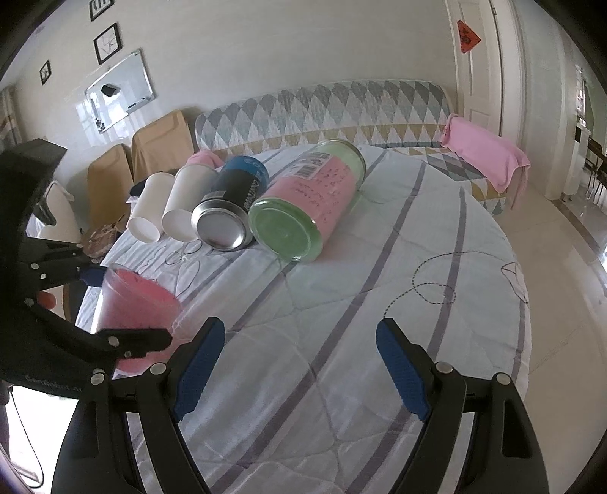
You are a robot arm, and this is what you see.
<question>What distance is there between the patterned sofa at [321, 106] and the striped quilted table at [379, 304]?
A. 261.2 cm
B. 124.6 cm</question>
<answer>B</answer>
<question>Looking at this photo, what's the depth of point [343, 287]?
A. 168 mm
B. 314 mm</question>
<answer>A</answer>
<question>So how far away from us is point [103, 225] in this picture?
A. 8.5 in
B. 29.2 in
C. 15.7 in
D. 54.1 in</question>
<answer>D</answer>
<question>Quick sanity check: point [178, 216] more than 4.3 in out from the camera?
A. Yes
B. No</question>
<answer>A</answer>
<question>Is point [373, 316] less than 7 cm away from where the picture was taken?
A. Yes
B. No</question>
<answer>B</answer>
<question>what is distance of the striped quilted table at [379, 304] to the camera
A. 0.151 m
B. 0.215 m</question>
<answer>A</answer>
